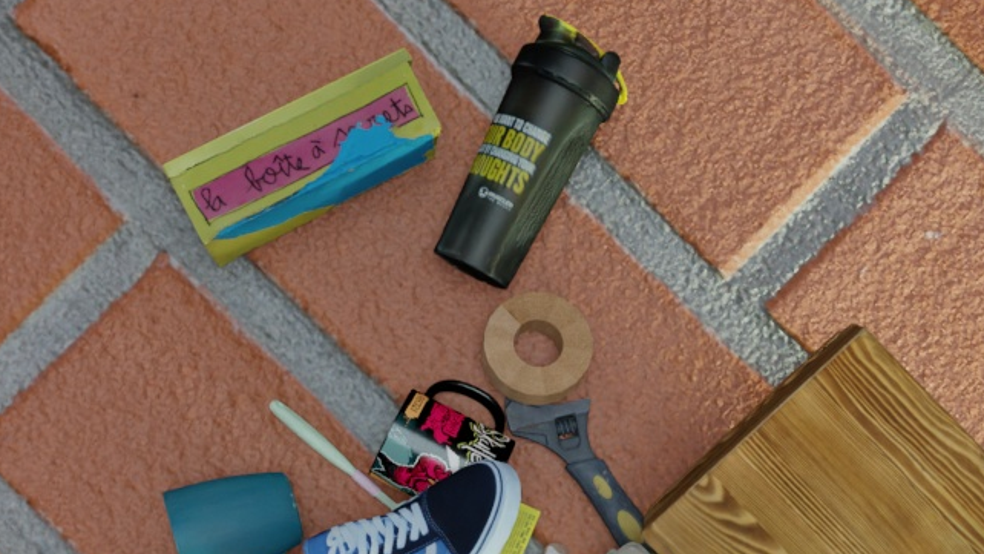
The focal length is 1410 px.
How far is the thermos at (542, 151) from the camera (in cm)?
119.9
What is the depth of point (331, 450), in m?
1.204
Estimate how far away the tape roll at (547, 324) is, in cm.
120.8
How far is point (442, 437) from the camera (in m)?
1.150
